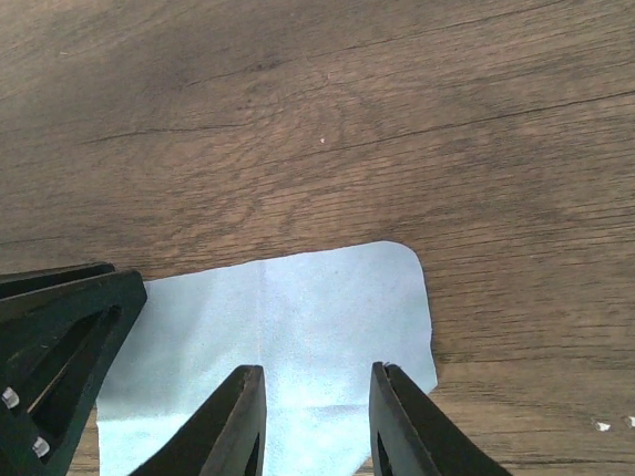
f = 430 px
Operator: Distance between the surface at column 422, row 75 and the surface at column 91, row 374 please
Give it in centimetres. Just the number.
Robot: 15.9
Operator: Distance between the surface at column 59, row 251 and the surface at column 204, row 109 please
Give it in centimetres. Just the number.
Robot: 9.2
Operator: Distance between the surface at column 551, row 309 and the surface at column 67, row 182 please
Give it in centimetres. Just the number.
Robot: 20.7
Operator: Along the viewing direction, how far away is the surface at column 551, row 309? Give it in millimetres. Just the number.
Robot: 136
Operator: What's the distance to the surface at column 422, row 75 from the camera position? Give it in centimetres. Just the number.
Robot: 16.2
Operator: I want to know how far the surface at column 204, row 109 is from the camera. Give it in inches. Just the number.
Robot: 7.3
